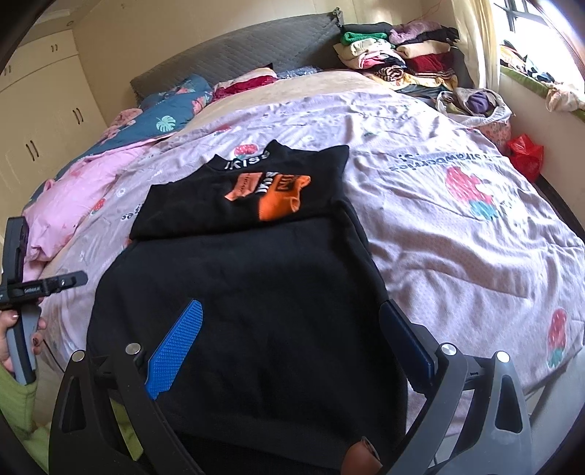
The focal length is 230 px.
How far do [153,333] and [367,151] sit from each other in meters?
0.428

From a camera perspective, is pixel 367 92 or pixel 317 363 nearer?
pixel 317 363

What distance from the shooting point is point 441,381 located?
1.94 inches

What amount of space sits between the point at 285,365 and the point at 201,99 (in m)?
1.580

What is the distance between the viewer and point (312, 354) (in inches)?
6.79

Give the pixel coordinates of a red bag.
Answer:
(527, 155)

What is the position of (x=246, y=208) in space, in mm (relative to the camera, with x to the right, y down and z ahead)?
(-58, -41, 290)

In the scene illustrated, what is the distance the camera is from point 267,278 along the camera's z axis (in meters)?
0.223

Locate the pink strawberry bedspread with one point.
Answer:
[456,238]

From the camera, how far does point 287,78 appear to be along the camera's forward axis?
4.742ft

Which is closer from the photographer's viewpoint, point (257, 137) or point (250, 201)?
point (250, 201)

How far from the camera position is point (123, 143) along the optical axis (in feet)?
2.522

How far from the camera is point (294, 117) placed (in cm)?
59.5

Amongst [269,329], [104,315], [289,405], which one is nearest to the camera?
[289,405]

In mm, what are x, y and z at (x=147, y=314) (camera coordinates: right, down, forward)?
(-176, 92, 224)

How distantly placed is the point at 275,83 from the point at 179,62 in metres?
1.122

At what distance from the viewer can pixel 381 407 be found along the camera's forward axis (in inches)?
5.00

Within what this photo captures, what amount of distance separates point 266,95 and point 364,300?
4.039 ft

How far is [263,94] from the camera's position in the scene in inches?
42.72
